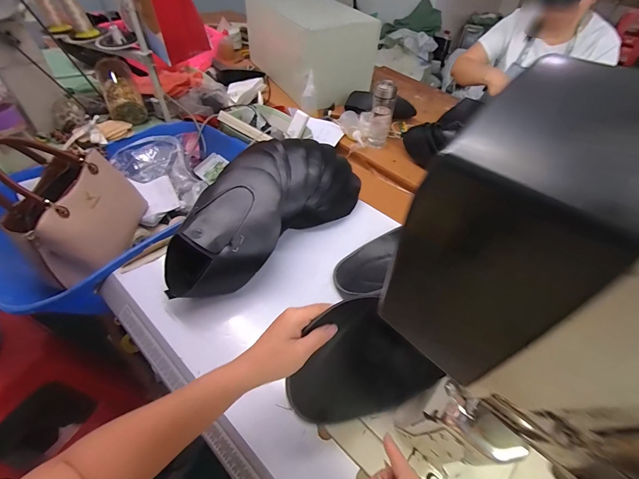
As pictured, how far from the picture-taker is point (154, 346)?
496 mm

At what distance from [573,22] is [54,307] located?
1.685 m

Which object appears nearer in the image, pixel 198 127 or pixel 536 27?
pixel 198 127

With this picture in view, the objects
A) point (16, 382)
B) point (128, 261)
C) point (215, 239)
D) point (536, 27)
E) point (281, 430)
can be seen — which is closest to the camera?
point (281, 430)

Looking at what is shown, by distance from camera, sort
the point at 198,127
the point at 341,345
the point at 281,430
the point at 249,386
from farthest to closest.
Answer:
the point at 198,127 > the point at 281,430 > the point at 341,345 > the point at 249,386

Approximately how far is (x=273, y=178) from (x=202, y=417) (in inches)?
15.28

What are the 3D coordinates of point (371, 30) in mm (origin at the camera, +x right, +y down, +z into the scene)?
(190, -765, 1142)

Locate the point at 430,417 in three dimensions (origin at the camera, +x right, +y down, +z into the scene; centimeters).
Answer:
(10.6, 17.0, 29.8)

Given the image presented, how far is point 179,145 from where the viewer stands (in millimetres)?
959

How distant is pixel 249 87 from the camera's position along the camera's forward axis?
1240 mm

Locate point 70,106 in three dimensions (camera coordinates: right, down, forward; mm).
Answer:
(-732, -391, 919)

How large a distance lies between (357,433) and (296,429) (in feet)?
0.273

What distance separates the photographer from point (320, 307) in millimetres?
354

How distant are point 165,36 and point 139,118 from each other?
11.72 inches

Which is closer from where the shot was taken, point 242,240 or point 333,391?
point 333,391

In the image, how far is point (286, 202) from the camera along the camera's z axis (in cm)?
57.3

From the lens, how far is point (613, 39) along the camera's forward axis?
1085mm

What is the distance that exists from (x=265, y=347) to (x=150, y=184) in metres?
0.759

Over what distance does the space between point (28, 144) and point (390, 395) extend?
2.515ft

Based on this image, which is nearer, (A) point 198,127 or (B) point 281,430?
(B) point 281,430

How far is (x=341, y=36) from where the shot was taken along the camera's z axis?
1.102 metres

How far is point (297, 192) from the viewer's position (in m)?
0.601

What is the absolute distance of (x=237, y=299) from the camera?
0.568m
